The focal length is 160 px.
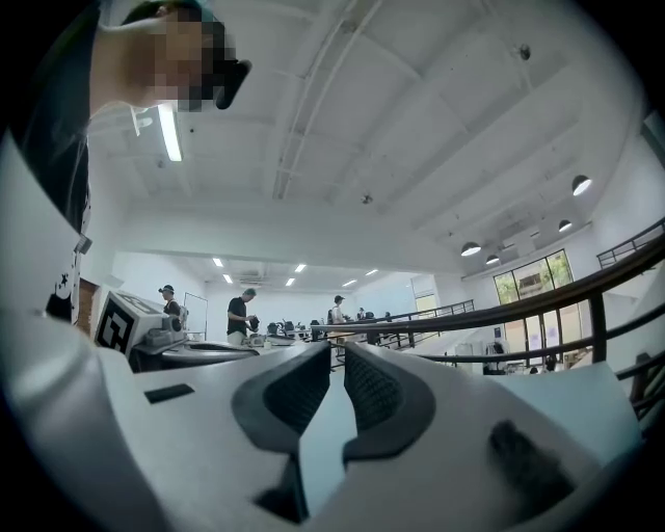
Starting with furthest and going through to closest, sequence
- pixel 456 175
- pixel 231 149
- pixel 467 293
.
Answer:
pixel 467 293 > pixel 456 175 > pixel 231 149

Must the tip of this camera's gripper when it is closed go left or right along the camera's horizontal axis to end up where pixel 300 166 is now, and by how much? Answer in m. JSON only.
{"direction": "left", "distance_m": 0.626}

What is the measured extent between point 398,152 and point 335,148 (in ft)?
4.044

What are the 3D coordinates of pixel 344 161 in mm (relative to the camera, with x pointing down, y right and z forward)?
(-1989, 179, 2602)

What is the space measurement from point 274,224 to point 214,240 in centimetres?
113.2

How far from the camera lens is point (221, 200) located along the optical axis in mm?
2562

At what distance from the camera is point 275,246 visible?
2775mm

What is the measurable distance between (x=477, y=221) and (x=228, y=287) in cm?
957.0

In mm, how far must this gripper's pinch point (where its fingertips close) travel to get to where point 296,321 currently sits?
6367

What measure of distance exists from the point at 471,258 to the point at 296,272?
7.507 metres

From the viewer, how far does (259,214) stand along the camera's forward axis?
9.158 feet

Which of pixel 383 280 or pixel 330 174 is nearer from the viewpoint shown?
pixel 330 174

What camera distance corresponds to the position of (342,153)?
7.986ft

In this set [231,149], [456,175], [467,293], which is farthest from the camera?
[467,293]

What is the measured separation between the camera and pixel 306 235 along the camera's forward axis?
310.7 centimetres

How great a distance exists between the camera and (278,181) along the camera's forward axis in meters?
2.674

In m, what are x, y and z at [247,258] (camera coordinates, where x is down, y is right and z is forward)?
(-0.176, -1.519, 2.543)

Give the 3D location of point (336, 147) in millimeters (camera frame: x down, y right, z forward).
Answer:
(-2059, 22, 2285)

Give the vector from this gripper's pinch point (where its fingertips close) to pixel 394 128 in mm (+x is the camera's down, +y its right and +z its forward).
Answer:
(-2255, 941, 1797)

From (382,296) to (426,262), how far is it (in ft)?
6.620

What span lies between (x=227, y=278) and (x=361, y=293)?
17.569 feet

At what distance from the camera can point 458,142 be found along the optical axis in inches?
82.95

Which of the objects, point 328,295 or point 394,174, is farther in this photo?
point 328,295

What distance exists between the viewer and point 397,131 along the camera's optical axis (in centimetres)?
195.1

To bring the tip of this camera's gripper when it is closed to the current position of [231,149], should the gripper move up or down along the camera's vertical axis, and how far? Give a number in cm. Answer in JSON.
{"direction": "up", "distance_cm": 200.1}

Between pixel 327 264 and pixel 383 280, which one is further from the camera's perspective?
pixel 383 280

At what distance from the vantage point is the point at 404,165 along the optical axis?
2.784 m
